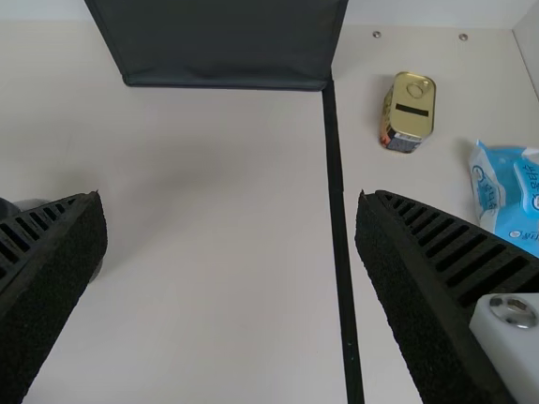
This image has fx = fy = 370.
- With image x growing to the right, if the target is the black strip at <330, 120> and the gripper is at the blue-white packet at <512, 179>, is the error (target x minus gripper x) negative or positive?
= negative
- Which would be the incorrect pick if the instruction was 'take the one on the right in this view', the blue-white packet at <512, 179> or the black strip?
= the black strip
